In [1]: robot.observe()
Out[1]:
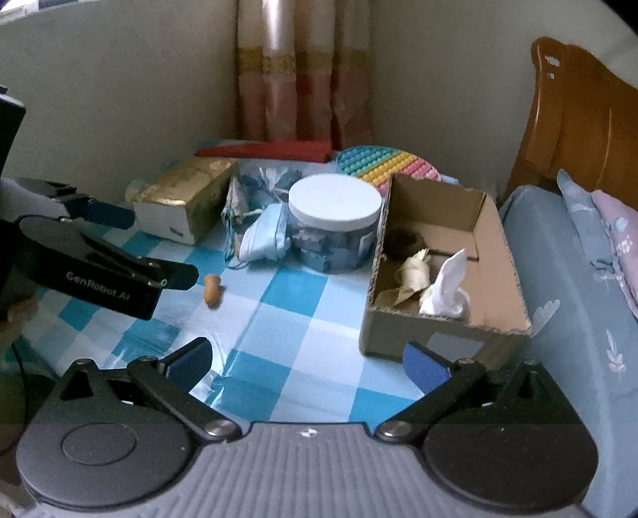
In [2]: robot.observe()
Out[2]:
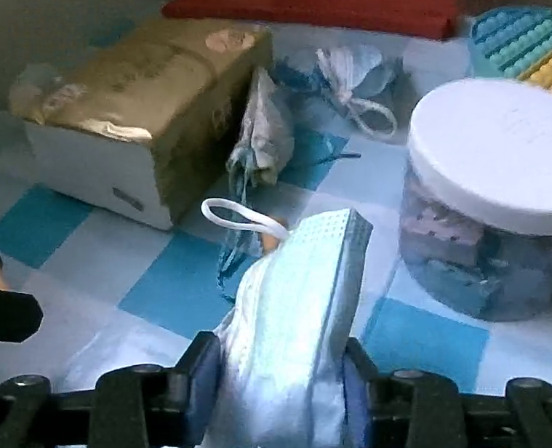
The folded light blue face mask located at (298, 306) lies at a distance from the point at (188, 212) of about 17 cm.
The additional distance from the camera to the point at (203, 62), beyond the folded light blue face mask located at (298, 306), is 16 cm.
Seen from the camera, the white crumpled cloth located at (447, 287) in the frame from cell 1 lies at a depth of 19 cm.
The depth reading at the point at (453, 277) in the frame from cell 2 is 23 cm.
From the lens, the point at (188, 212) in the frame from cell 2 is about 30 cm away.
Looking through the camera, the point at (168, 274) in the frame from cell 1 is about 17 cm away.
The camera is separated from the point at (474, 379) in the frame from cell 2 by 21 cm.
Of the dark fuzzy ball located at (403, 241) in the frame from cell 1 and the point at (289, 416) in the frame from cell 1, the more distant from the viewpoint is the dark fuzzy ball located at (403, 241) in the frame from cell 1.
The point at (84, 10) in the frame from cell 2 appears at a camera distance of 45 cm.
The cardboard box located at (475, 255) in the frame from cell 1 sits 33 cm from the camera.
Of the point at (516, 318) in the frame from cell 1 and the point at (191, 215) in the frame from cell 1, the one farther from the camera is the point at (191, 215) in the frame from cell 1.
